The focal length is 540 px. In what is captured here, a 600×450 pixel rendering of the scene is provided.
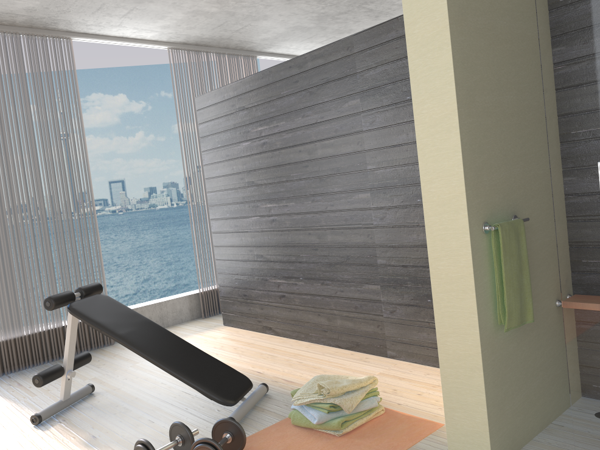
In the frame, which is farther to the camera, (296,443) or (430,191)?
(296,443)

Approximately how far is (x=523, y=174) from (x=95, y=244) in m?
3.72

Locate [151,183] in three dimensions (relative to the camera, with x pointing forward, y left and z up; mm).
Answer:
(33090, 9074, 2553)

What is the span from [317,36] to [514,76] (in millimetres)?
3662

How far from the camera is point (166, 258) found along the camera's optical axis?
110 ft

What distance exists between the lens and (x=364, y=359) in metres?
3.65

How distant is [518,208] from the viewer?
7.58ft

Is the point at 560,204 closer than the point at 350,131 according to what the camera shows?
Yes

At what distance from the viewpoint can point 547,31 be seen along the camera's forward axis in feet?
5.80

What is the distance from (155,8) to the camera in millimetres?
4338

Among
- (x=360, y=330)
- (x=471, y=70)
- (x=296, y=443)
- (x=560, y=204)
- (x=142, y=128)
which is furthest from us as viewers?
(x=142, y=128)

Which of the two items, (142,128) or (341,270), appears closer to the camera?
(341,270)

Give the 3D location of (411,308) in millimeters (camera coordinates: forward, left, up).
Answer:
(3411, -706, -529)

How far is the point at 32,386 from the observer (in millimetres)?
3918

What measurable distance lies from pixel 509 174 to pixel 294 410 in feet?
5.15

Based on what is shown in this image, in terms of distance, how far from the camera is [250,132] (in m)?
4.41

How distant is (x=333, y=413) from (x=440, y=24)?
1.80 m

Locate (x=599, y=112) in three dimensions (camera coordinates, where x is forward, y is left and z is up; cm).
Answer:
(168, -94, 35)

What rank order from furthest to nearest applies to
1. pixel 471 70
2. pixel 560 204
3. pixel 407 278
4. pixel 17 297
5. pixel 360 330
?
1. pixel 17 297
2. pixel 360 330
3. pixel 407 278
4. pixel 471 70
5. pixel 560 204

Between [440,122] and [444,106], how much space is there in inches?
2.4

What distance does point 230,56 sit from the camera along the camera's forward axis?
5798 millimetres

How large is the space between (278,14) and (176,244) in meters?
29.8

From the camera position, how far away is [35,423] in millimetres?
3150
